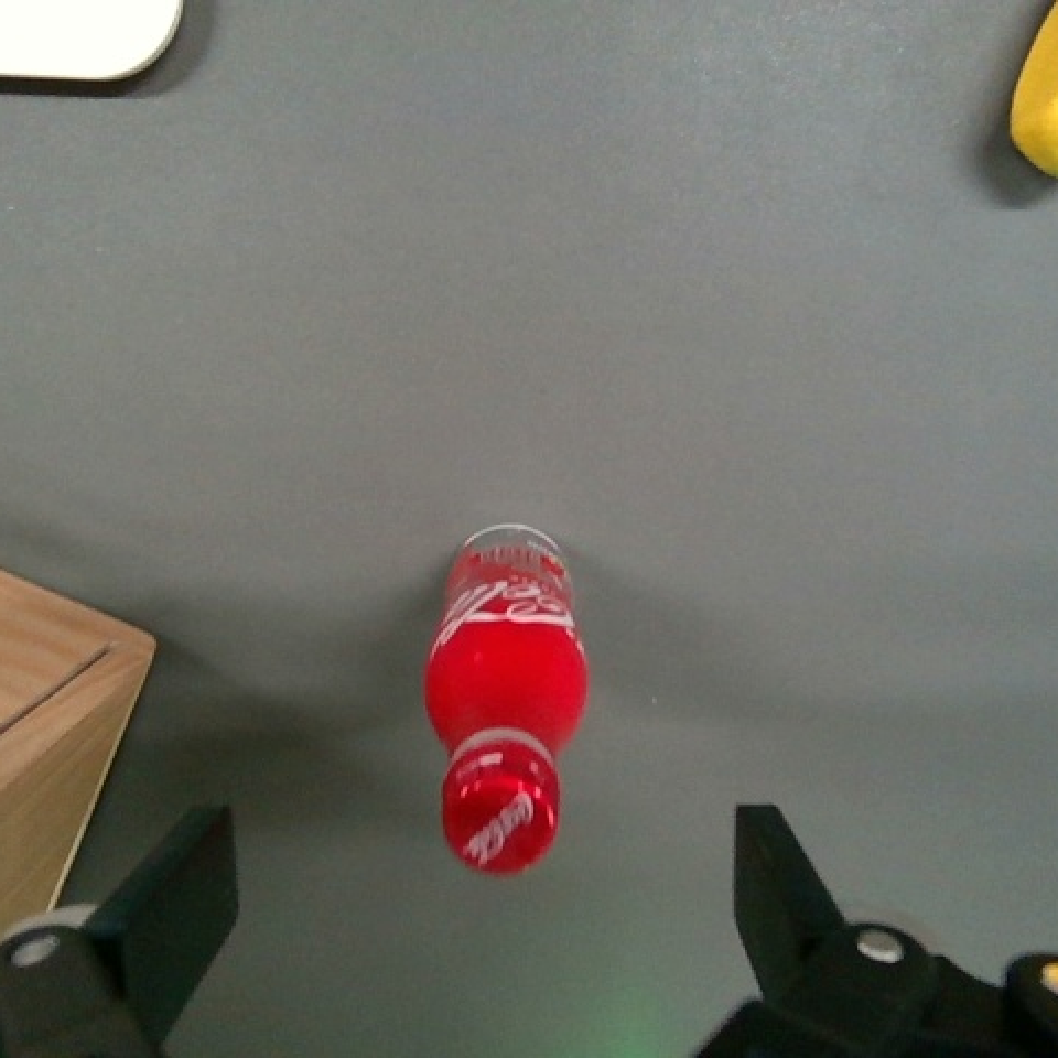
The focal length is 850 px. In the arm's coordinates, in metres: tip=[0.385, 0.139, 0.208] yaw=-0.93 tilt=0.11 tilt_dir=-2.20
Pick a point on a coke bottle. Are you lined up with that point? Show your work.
Coke bottle: pixel (503, 688)
Going straight down, the gripper lands at: (485, 627)
Offset right in the image ≈ 0.006 m
Offset up in the image ≈ -0.011 m
Image right, in the arm's axes = (cos(yaw), sin(yaw)) = (cos(-0.93), sin(-0.93)) = (0.598, -0.802)
Image up, in the arm's axes = (-sin(yaw), cos(yaw)) = (0.802, 0.598)
Move = offset right · image right + offset up · image up = 0.006 · (0.598, -0.802) + (-0.011) · (0.802, 0.598) = (-0.005, -0.011) m
Goal = tip + move = (0.385, 0.139) + (-0.005, -0.011) = (0.380, 0.128) m
Length of the move = √((-0.005)² + (-0.011)²) = 0.012 m
Lined up (within 0.02 m)? 0.012 < 0.02, so yes
